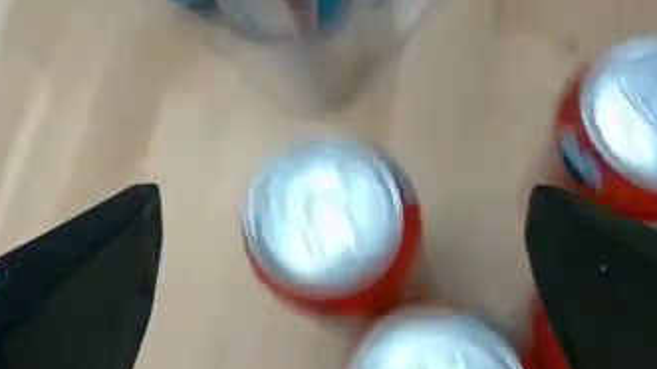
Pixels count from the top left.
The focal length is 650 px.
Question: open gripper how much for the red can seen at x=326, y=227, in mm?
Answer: 60 mm

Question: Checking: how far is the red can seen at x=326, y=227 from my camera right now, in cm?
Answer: 21.3 cm

